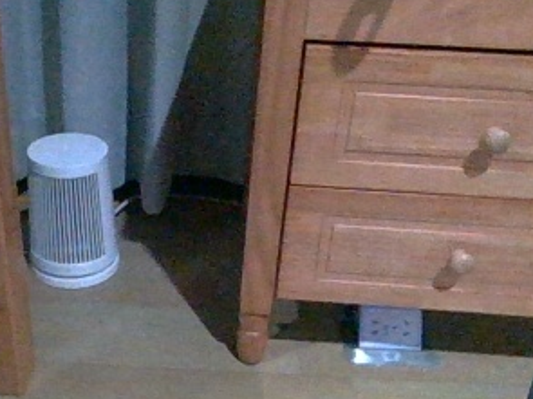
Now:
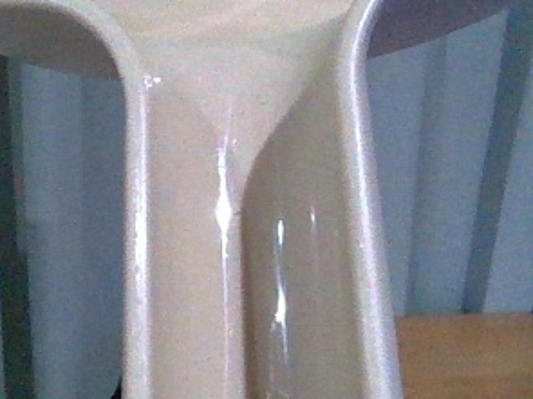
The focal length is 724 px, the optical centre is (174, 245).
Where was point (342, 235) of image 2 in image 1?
moved
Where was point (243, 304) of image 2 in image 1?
out of view
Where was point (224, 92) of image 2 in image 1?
out of view
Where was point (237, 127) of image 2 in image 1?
out of view
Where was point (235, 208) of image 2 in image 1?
out of view
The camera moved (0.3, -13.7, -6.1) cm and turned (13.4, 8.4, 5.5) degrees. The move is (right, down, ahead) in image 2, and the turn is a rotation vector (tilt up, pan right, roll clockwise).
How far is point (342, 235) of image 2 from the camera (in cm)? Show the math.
Match in image 1: it moved, so can't triangulate
Depth by eye ≈ 7.6 cm
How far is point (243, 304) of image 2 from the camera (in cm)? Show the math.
Match in image 1: out of view, so can't triangulate
Depth by eye ≈ 9.1 cm
